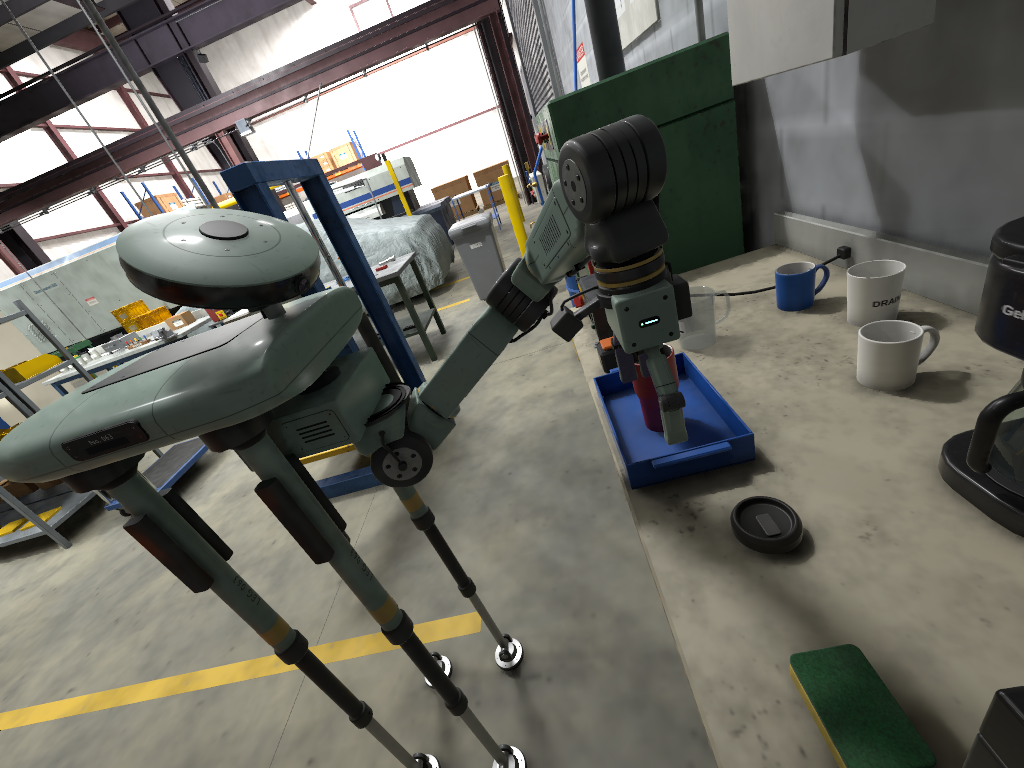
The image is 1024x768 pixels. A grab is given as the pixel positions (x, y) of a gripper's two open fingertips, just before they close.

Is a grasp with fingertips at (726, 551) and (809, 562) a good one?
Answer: No

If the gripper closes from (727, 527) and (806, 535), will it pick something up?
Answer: Yes

